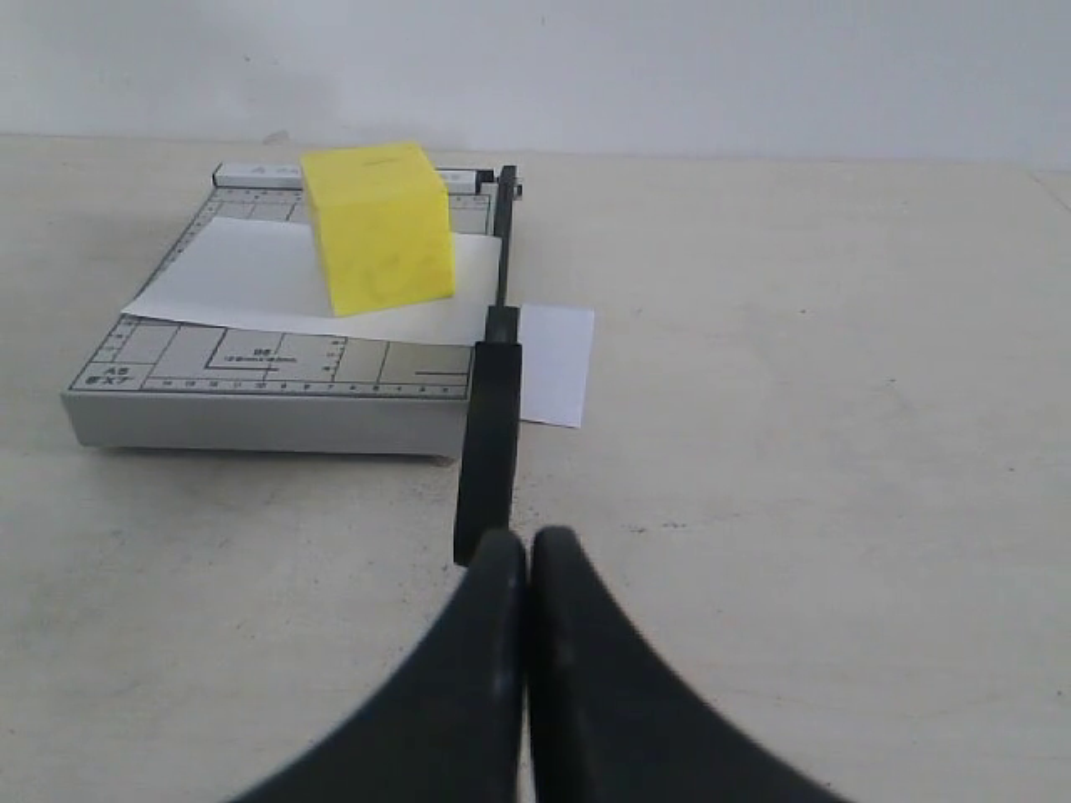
Give the pixel coordinates of any paper. [236, 276]
Tell me the width of the yellow cube in the real world. Report lengths in cm. 6.3 cm or so.
depth of the cutter blade
Report lengths in cm. 32.7 cm, roughly.
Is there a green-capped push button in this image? no
